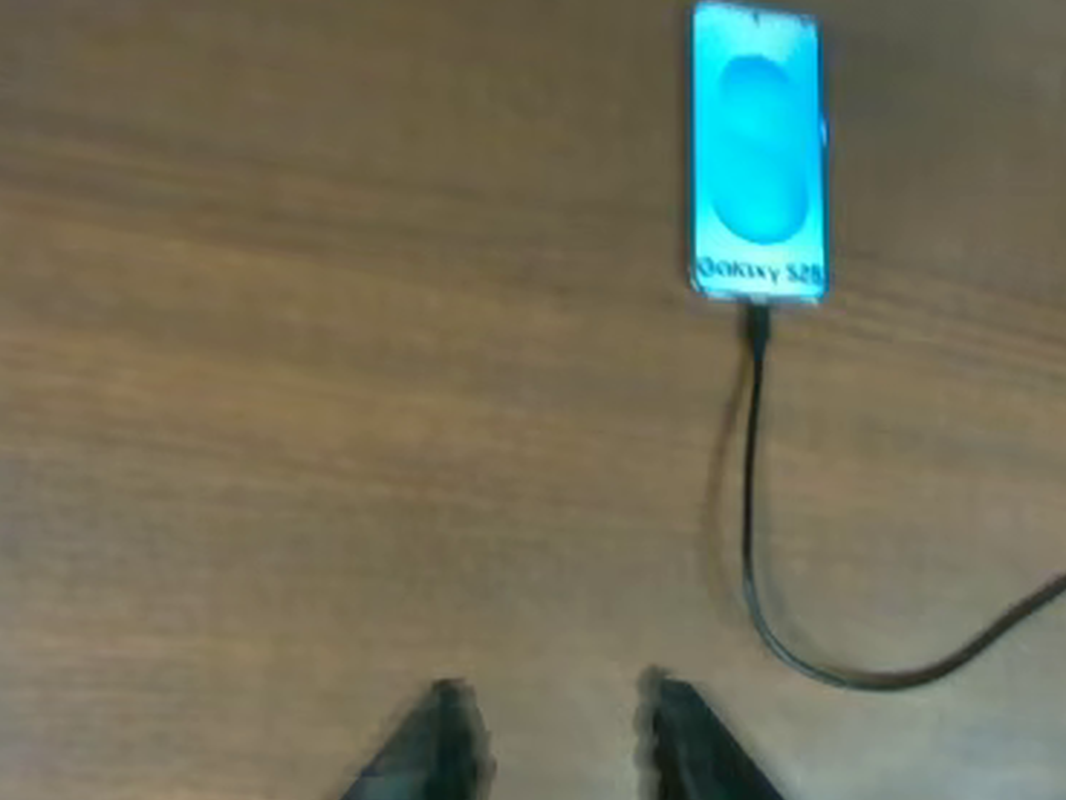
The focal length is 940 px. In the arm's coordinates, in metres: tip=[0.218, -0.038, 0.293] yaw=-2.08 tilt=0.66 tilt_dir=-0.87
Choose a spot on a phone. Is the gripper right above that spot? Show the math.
Phone: pixel (758, 119)
Where the gripper would land: (372, 584)
Gap right in the picture ≈ 0.175 m
Gap up in the picture ≈ 0.220 m
Picture right, in the arm's axes = (cos(yaw), sin(yaw)) = (cos(-2.08), sin(-2.08)) = (-0.487, -0.873)
Picture up, in the arm's axes = (-sin(yaw), cos(yaw)) = (0.873, -0.487)
Move = gap right * picture right + gap up * picture up = 0.175 * (-0.487, -0.873) + 0.220 * (0.873, -0.487) = (0.107, -0.260) m
Target = tip + move = (0.218, -0.038) + (0.107, -0.260) = (0.325, -0.298) m
Distance to move = sqrt(0.107^2 + (-0.260)^2) = 0.281 m
Lined up (within 0.02 m)? 0.281 >= 0.02, so no
